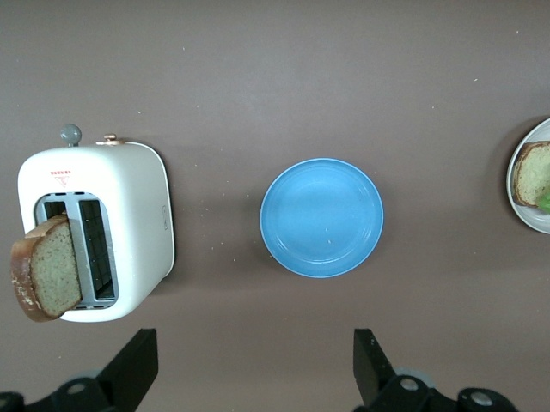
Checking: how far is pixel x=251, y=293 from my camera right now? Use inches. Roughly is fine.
Relative to the camera, pixel x=251, y=293 sits at a depth of 23 in.
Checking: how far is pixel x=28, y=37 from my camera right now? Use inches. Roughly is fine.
Relative to the camera, pixel x=28, y=37 sits at a depth of 20 in.
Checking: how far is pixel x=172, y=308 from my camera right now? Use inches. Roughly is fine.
Relative to the camera, pixel x=172, y=308 sits at a depth of 23 in.
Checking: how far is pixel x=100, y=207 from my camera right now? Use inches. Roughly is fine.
Relative to the camera, pixel x=100, y=207 sits at a depth of 16 in.
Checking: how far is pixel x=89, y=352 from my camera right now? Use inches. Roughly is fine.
Relative to the camera, pixel x=89, y=352 sits at a depth of 24 in.
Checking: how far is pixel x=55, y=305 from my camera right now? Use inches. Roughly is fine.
Relative to the camera, pixel x=55, y=305 sits at a depth of 15 in.
